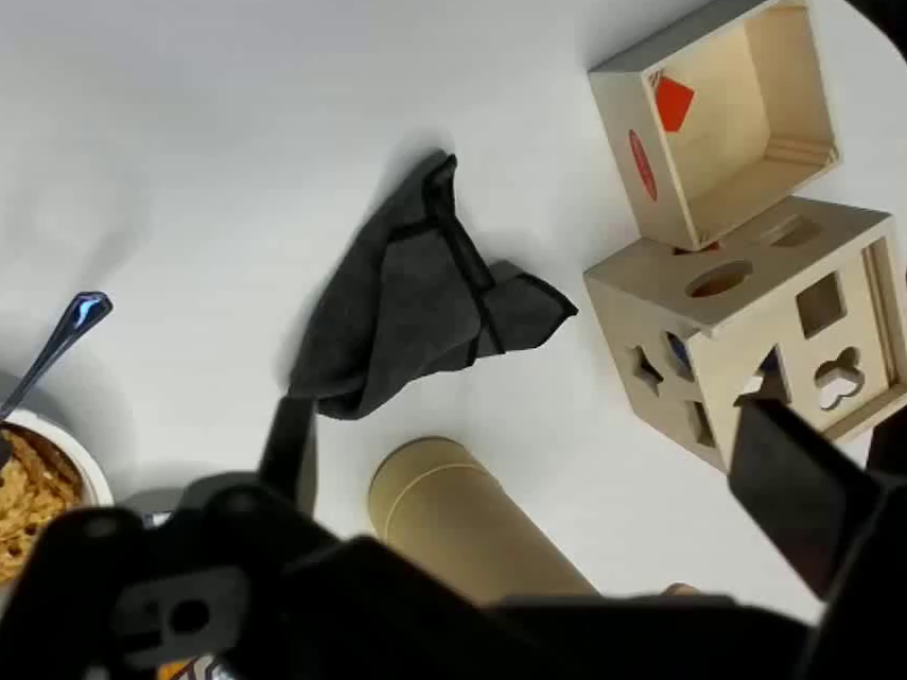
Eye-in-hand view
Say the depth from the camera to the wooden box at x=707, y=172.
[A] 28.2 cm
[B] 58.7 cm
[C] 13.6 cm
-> [B] 58.7 cm
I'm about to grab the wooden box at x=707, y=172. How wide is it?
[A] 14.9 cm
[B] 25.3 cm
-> [A] 14.9 cm
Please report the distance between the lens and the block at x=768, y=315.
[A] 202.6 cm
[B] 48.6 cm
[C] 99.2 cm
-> [B] 48.6 cm
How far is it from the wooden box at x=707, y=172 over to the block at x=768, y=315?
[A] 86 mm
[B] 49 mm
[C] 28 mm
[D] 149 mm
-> [D] 149 mm
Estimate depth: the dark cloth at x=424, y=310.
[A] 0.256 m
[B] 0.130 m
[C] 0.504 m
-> [C] 0.504 m
